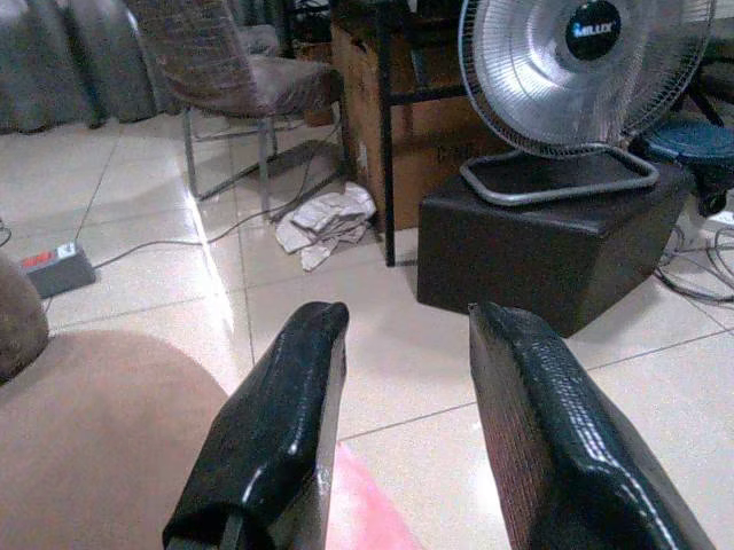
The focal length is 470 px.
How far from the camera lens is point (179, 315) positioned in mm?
1222

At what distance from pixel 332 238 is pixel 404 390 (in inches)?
22.26

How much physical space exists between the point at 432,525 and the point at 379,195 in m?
0.89

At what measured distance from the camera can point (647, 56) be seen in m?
0.87

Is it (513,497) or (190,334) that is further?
(190,334)

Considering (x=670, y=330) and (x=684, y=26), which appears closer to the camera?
(x=684, y=26)

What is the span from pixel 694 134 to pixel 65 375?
1.45 m

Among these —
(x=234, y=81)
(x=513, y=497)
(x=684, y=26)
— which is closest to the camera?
(x=513, y=497)

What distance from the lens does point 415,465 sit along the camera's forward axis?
2.891 ft

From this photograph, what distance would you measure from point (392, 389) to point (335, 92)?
1034 mm

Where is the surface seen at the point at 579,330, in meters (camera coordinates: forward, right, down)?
(1.100, 0.485, 0.122)

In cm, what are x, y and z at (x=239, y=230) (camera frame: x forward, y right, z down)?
(150.8, -43.1, -15.3)

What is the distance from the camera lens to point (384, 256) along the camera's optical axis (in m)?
1.37

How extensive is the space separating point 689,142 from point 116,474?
4.523 feet

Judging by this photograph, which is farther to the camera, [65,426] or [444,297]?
[444,297]

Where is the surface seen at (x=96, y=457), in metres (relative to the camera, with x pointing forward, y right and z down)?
(0.489, -0.289, 0.188)

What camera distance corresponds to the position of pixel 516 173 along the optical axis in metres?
1.05

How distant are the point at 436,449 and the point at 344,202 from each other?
2.544ft

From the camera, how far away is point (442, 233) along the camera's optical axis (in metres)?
1.04

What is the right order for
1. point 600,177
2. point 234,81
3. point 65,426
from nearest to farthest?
point 65,426 → point 600,177 → point 234,81

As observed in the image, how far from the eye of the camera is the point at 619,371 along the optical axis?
100.5 centimetres

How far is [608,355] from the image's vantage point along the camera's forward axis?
3.409 ft

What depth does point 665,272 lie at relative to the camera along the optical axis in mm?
1236
